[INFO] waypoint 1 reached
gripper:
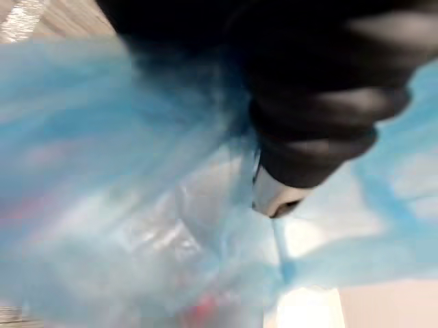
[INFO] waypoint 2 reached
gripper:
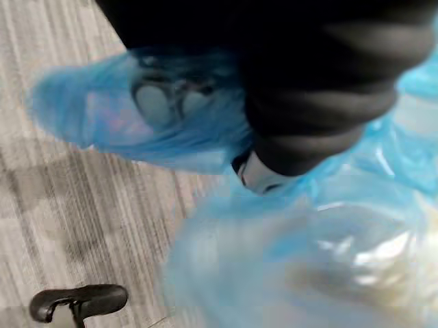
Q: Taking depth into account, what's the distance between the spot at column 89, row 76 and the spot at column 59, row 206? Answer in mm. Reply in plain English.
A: Between the spot at column 89, row 76 and the spot at column 59, row 206, the distance is 544 mm.
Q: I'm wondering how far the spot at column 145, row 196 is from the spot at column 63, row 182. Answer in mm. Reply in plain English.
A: distance from the spot at column 63, row 182 to the spot at column 145, row 196 is roughly 190 mm
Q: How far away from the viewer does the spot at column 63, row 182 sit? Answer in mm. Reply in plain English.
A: From the viewpoint of this photo, the spot at column 63, row 182 is 499 mm away.
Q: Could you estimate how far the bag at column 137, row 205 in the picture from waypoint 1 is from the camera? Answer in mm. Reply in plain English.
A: The camera depth at the bag at column 137, row 205 in the picture from waypoint 1 is 146 mm.
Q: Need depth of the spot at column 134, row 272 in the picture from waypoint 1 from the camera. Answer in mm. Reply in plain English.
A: The spot at column 134, row 272 in the picture from waypoint 1 has a depth from the camera of 151 mm.
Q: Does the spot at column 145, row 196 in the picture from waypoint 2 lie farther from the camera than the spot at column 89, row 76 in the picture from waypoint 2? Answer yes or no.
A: Yes.
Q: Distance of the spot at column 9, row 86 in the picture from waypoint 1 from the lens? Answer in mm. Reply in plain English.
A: Looking through the camera, the spot at column 9, row 86 in the picture from waypoint 1 is about 151 mm away.
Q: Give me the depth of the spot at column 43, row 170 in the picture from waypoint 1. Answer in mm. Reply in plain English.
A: The estimated depth of the spot at column 43, row 170 in the picture from waypoint 1 from the camera is 154 mm.
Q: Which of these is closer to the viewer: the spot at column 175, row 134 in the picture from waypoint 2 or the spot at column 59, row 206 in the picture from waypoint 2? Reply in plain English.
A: For the spot at column 175, row 134 in the picture from waypoint 2 versus the spot at column 59, row 206 in the picture from waypoint 2, closer to the camera is the spot at column 175, row 134 in the picture from waypoint 2.
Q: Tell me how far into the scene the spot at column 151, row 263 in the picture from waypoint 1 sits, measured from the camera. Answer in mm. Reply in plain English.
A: The range from the camera to the spot at column 151, row 263 in the picture from waypoint 1 is 150 mm.
